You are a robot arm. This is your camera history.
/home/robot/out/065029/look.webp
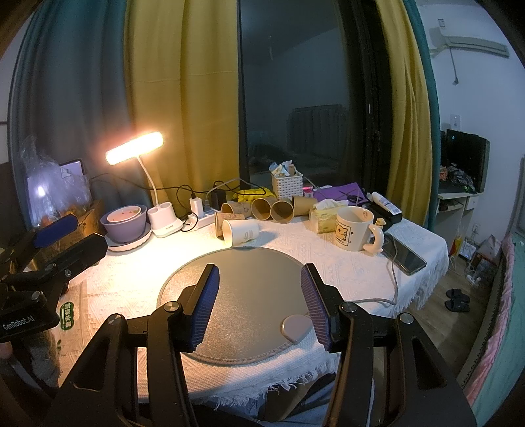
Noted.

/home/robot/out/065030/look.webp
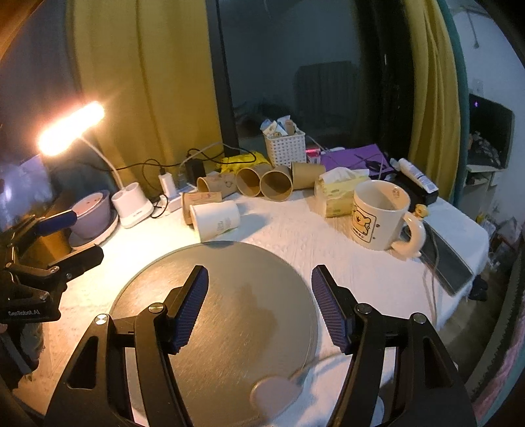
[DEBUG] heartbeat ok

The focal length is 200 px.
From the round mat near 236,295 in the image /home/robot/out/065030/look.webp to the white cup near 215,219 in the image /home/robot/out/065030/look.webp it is 0.14 metres.
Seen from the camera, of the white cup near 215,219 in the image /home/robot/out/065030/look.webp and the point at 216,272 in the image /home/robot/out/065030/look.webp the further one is the white cup near 215,219 in the image /home/robot/out/065030/look.webp.
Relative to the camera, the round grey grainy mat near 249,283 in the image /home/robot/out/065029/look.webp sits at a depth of 0.39 metres.
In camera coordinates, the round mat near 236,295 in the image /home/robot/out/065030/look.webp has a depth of 0.26 metres.
